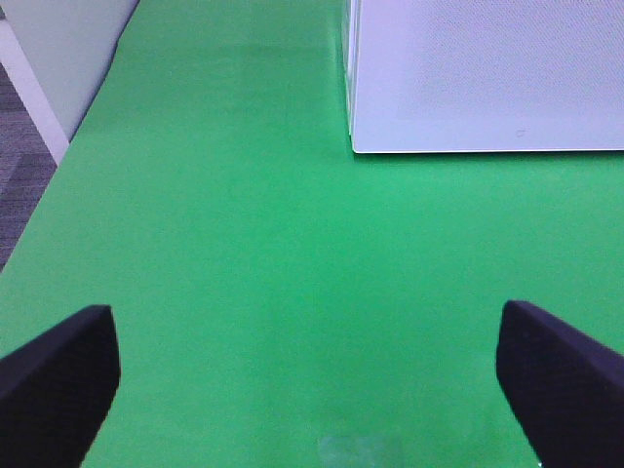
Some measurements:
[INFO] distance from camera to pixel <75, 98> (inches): 24.5
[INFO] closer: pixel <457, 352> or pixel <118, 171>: pixel <457, 352>
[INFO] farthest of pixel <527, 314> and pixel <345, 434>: pixel <345, 434>
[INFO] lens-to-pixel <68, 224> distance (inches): 19.8
